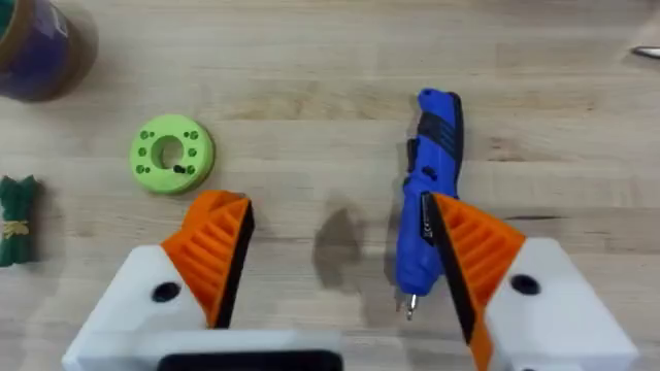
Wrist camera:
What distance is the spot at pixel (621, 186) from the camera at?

Around 381 mm

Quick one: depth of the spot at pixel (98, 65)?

Around 456 mm

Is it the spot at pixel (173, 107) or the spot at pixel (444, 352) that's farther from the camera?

The spot at pixel (173, 107)

